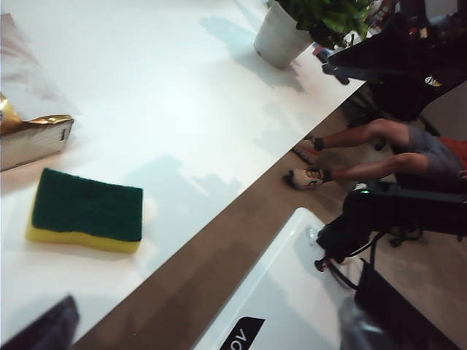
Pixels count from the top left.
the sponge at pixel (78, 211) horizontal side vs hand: left
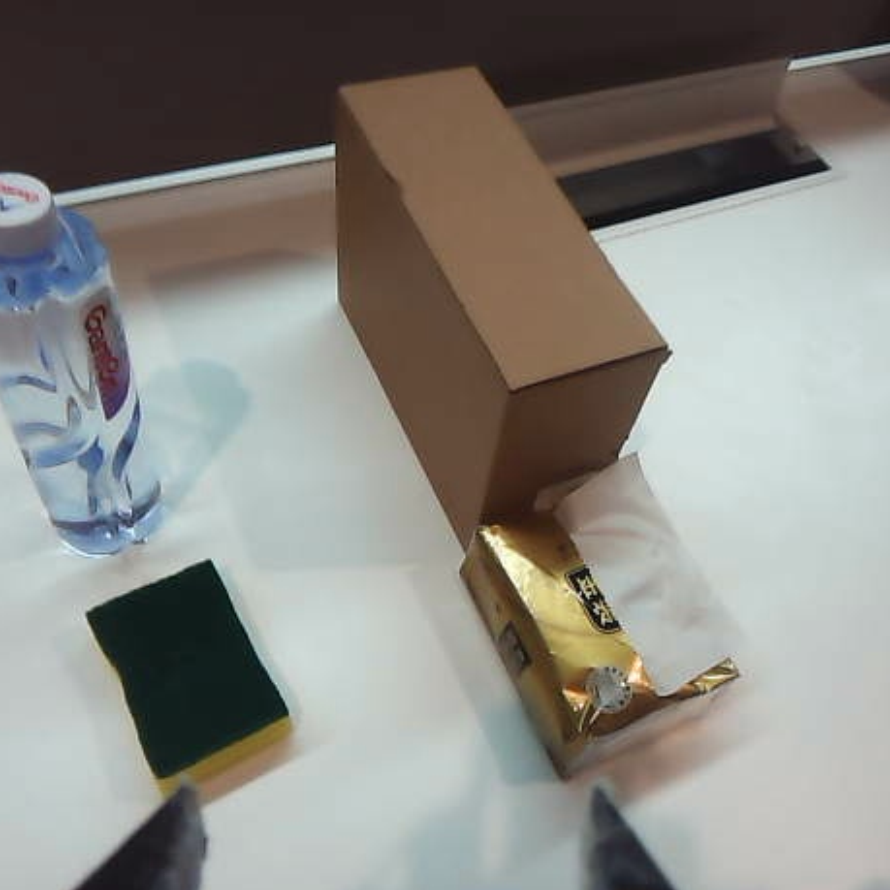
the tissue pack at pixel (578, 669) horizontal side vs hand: right
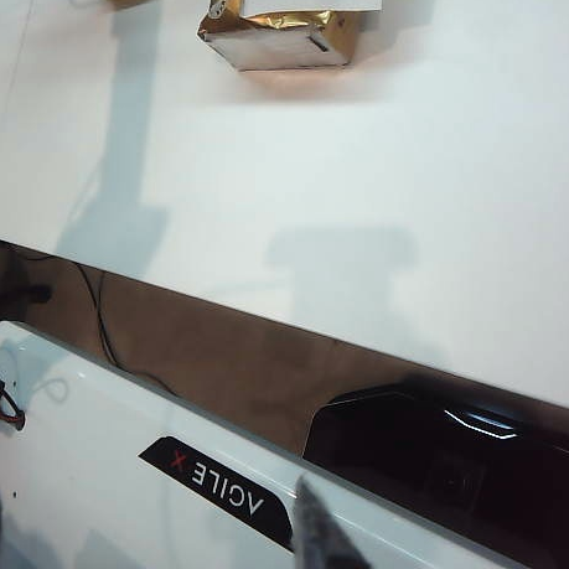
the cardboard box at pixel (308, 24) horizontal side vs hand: right
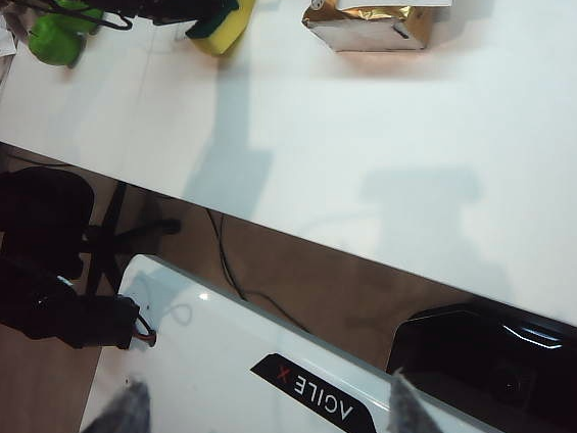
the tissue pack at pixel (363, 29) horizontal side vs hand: right
